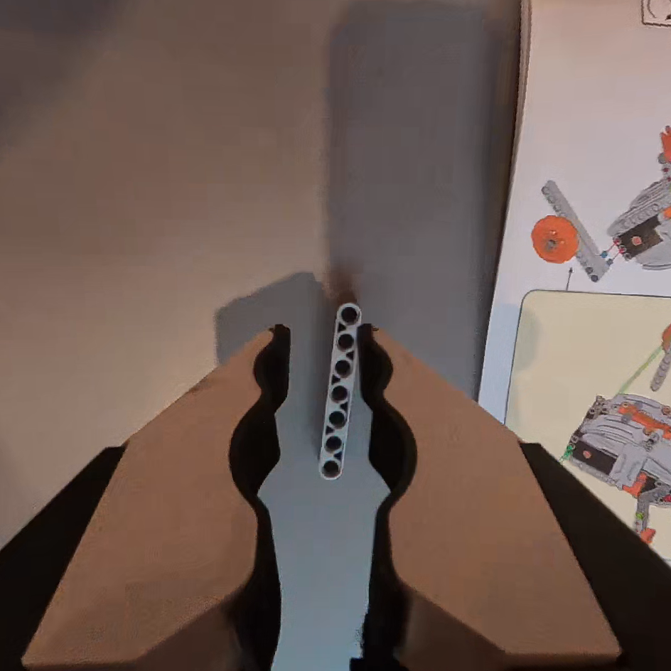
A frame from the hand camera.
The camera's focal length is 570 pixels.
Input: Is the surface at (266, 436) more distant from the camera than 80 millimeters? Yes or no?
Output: yes
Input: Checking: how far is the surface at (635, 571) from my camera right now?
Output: approx. 71 millimeters
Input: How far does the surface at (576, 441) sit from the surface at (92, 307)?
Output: approx. 160 millimeters
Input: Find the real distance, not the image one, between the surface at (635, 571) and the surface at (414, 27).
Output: approx. 156 millimeters
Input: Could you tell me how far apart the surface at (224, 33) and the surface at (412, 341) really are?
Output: approx. 104 millimeters
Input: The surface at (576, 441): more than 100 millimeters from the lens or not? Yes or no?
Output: yes
